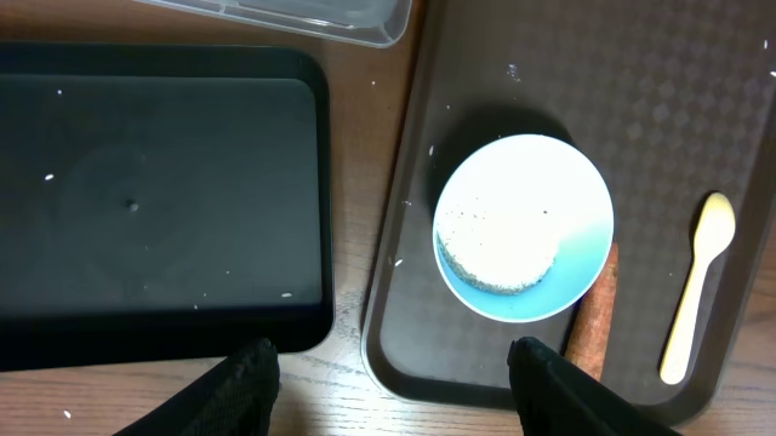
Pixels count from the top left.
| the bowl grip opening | 117 mm |
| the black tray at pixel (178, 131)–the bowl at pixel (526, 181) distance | 241 mm |
